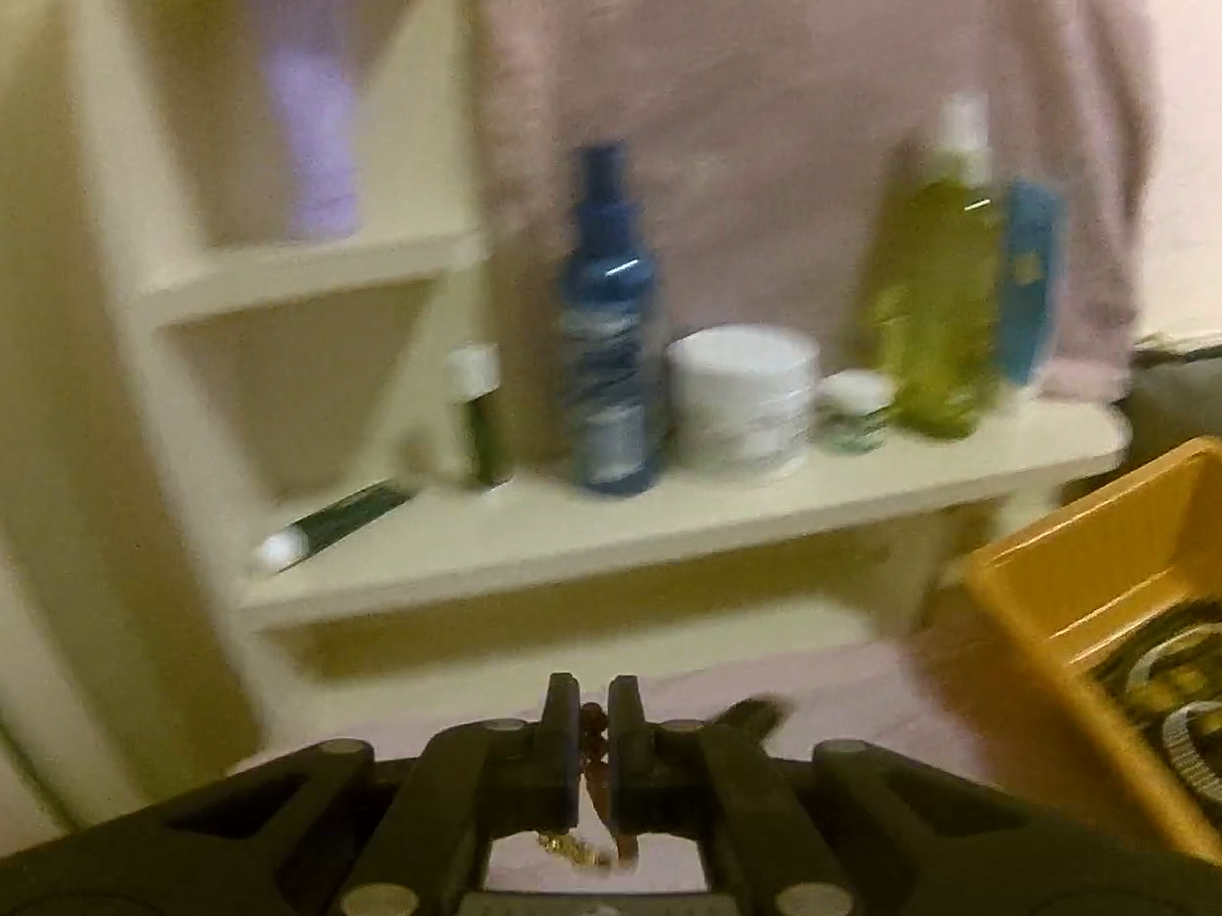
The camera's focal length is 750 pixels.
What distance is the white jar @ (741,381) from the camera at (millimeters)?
Its depth is about 304 mm.

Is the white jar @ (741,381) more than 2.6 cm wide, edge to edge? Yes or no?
Yes.

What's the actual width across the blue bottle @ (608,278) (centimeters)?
3.6 cm or so.

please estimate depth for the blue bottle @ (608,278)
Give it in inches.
I'd say 11.0 in.

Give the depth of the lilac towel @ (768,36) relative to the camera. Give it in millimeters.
I'd estimate 276 mm.

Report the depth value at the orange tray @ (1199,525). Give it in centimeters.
Approximately 34.3 cm.

